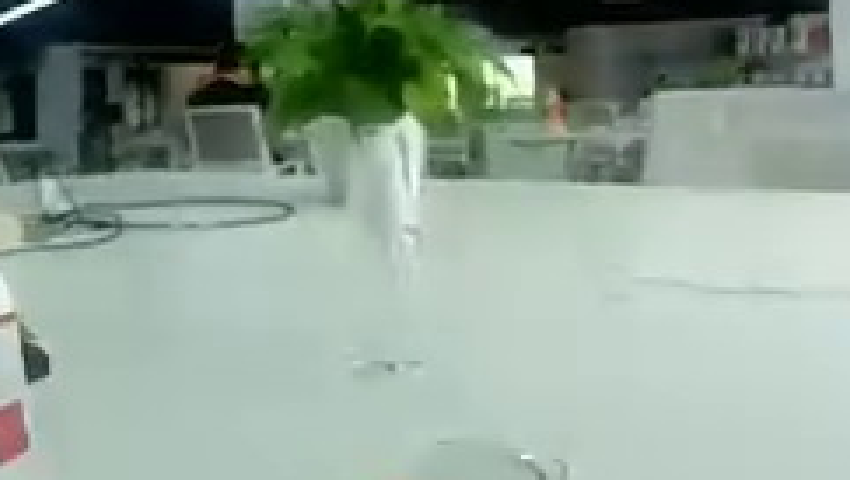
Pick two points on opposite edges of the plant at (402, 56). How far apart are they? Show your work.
Actual size ≈ 33.9 cm
Opposite edges: (250, 56), (491, 56)
Apparent size = 491 − 250 = 241 px
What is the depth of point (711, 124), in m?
1.253
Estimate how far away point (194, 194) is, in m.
1.273
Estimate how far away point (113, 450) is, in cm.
25.9
